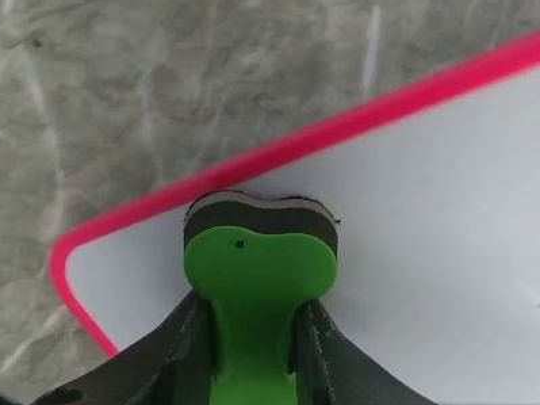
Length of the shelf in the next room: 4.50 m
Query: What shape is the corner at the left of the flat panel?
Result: The corner is rounded.
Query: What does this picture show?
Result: A dark gripper holds a green eraser with a dark pad over a white board with a pinkish-red border, which lies on a grey marbled surface.
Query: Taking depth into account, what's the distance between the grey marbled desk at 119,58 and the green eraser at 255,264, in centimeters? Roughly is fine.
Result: 9 cm
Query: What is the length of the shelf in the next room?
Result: 4.50 m
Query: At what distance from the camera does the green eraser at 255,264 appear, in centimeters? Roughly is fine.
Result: 13 cm
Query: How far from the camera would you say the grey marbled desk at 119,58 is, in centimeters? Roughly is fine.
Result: 18 cm
